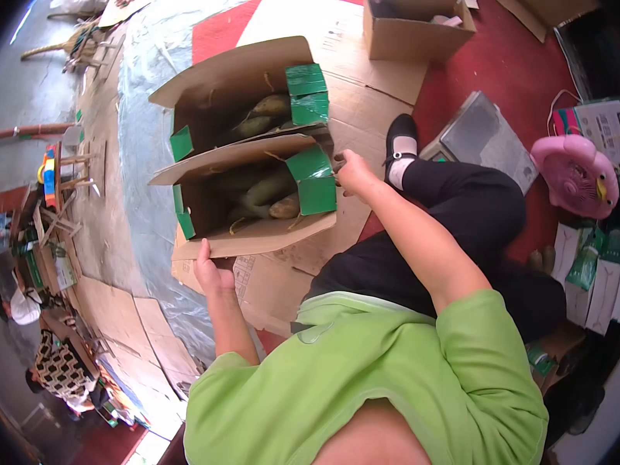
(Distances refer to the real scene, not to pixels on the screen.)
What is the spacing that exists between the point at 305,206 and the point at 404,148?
1.159 feet

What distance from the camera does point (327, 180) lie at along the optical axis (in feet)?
1.384

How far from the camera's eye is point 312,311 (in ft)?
1.312

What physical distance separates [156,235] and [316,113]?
822mm

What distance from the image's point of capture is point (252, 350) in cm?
38.5

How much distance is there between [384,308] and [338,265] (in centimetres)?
11.5

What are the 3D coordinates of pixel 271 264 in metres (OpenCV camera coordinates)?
(-0.127, 0.106, 0.780)

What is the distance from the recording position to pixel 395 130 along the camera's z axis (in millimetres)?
603

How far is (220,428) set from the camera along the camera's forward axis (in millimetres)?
147

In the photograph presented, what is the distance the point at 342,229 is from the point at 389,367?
1.758 ft

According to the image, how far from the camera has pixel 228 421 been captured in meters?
0.154

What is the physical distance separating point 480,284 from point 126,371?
8.149ft

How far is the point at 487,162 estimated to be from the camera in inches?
19.54

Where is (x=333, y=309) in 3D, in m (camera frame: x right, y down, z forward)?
(0.035, 0.120, 0.356)

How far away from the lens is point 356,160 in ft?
1.257

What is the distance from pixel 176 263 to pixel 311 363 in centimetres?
86.6

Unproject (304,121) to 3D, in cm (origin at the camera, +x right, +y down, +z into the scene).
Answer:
(-1.1, -20.6, 40.9)

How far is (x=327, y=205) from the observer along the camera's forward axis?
43.3 centimetres
